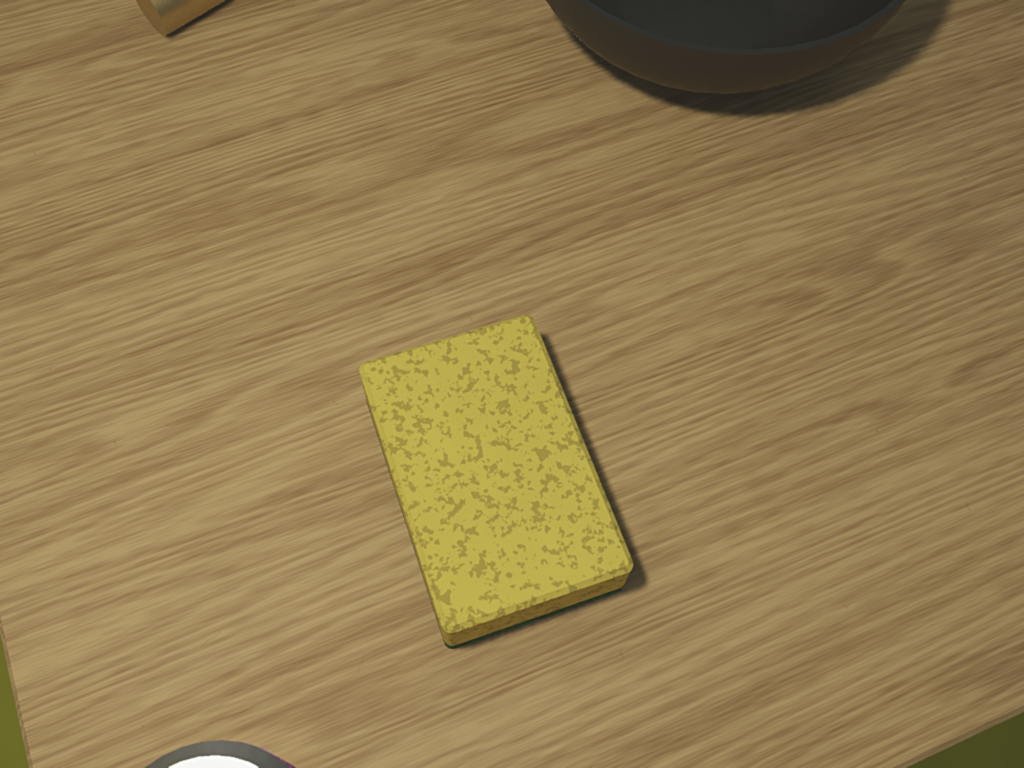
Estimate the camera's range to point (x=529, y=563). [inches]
Approximately 14.5 inches.

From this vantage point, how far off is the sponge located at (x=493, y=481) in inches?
Approximately 15.0 inches.

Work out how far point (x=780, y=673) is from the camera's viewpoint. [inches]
Approximately 15.2 inches.

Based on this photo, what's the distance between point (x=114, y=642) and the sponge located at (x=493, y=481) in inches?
Approximately 5.9 inches.

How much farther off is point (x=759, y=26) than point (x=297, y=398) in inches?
Approximately 3.4 inches.

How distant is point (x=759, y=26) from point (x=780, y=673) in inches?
Approximately 12.1 inches.

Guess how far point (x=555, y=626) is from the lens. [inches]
Approximately 15.4 inches.

